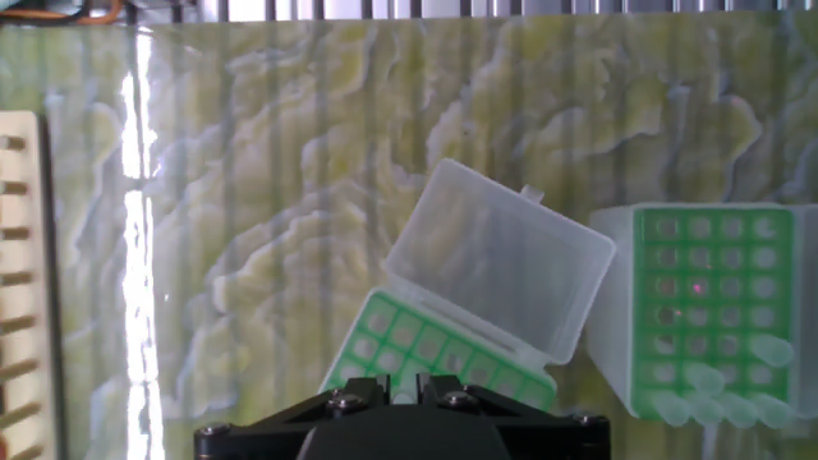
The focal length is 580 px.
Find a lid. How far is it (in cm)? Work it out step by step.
Position in the image: (501, 263)
Endpoints: (413, 214), (588, 307)
Size in the image = sqrt((588 - 413)^2 + (307 - 214)^2) = 198 px
True size: about 15.6 cm
Distance = focal length * true size / size in the image = 580 * 15.6 / 198 = 45.7 cm
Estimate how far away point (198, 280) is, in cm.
48.8
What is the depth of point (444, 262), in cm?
47.1
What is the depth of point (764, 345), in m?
0.325
